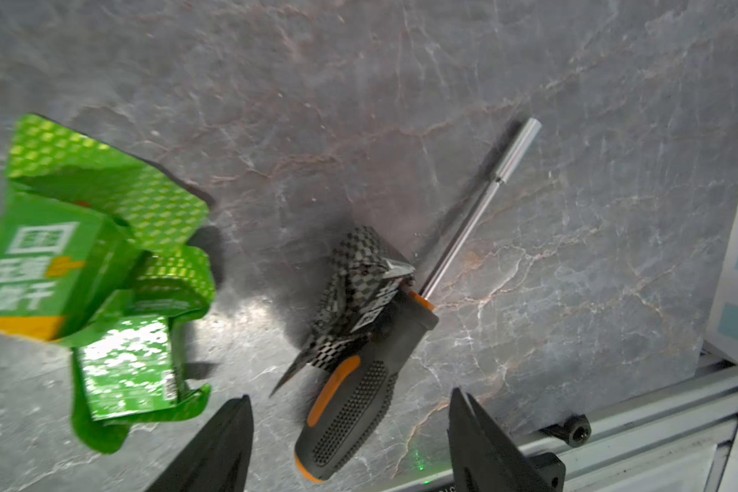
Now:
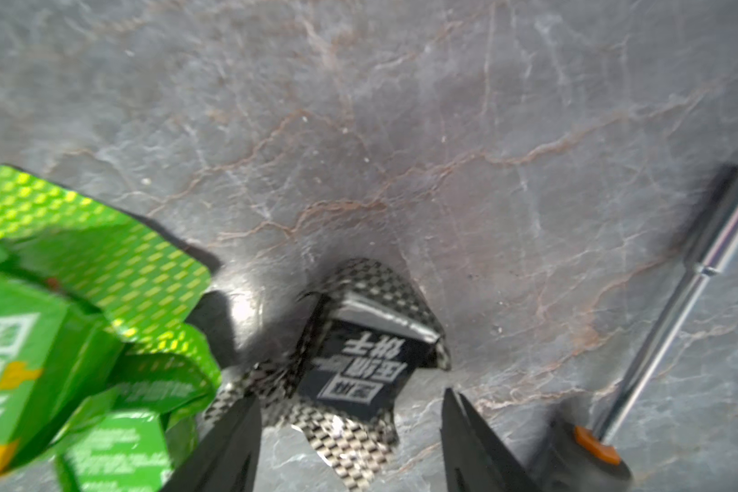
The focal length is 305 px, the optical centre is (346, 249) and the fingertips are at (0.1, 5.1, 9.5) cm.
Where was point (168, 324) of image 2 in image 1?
[177, 240]
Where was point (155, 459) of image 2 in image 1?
[158, 358]
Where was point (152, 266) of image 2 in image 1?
[163, 196]
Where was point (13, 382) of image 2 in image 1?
[61, 271]
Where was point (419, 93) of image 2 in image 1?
[356, 84]
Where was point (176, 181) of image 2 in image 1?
[180, 134]
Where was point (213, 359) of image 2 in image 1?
[210, 276]
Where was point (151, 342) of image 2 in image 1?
[162, 255]
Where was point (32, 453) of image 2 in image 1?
[74, 328]
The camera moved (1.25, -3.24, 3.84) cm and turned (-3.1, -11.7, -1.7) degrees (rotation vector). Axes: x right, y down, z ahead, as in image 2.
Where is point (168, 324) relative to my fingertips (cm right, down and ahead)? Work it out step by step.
Same point in image 1: (177, 240)
Lens distortion: small
With the camera's turn undone = (177, 240) rotated by (3.1, 11.7, 1.7) degrees = (251, 221)
Shift in y = 221 − 324 = -103 px
Pixels from centre = 221 − 249 = -28 px
Depth = (focal length × move down − pixels from centre × move ahead) ÷ shift = (305 × (-3.24) − (-28) × 3.84) ÷ (-103) = (-988.2 − (-107.52)) ÷ (-103) = -880.68 ÷ (-103) = 8.6 cm
Right of the camera = (x − centre x) × depth ÷ focal length = (168 − 346) × 8.6 ÷ 305 = -5.0 cm
Down from the camera = (y − centre y) × depth ÷ focal length = (324 − 249) × 8.6 ÷ 305 = 2.1 cm
From the fingertips = (right, down, depth) − fingertips = (-5.0, 2.1, 8.6) − (0.1, 5.1, 9.5) = (-5.1, -3.0, -0.9) cm
Between the fingers? no
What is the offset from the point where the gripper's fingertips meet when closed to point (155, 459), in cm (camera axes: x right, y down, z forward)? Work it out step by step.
Same point in image 1: (158, 358)
Lens distortion: small
With the camera's turn undone = (158, 358) rotated by (3.1, 11.7, 1.7) degrees = (235, 326)
Shift in y = 326 − 459 = -133 px
Pixels from centre = 326 − 249 = 77 px
Depth = (focal length × move down − pixels from centre × move ahead) ÷ shift = (305 × (-3.24) − 77 × 3.84) ÷ (-133) = (-988.2 − 295.68) ÷ (-133) = -1283.88 ÷ (-133) = 9.7 cm
Right of the camera ≈ -6.0 cm
Down from the camera ≈ 6.3 cm
From the fingertips = (right, down, depth) − fingertips = (-6.0, 6.3, 9.7) − (0.1, 5.1, 9.5) = (-6.1, 1.2, 0.2) cm
Between the fingers? no
